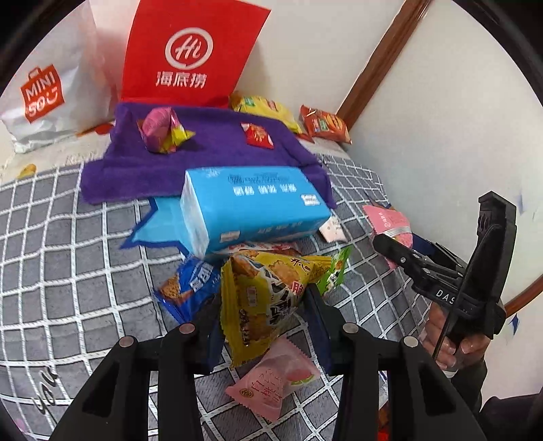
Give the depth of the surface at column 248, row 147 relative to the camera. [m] 0.359 m
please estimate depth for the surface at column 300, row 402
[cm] 15.4 cm
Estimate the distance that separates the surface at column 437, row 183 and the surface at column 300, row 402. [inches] 24.9 in
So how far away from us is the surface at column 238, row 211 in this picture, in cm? 18.7 cm
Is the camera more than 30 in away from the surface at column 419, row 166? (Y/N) N
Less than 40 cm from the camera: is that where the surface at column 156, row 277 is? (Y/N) Y
